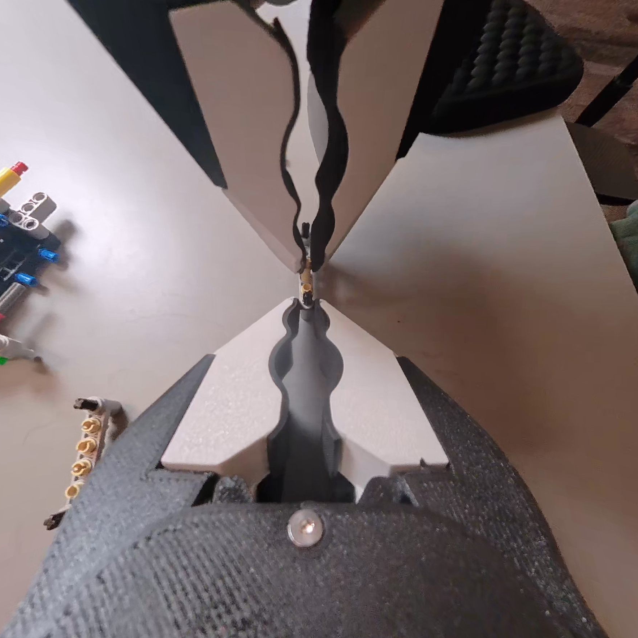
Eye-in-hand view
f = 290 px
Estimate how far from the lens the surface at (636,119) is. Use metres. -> 1.547 metres
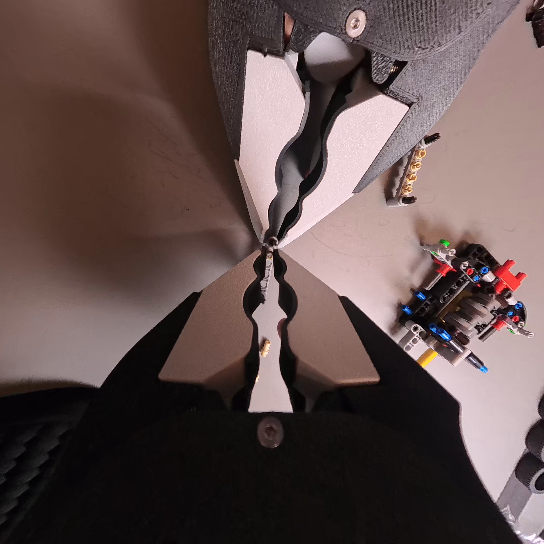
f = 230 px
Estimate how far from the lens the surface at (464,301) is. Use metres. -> 0.182 metres
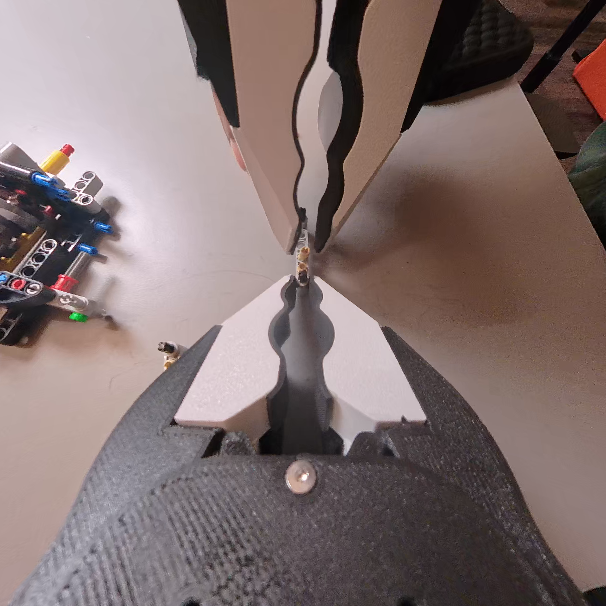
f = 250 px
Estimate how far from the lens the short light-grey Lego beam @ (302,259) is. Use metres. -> 0.147 metres
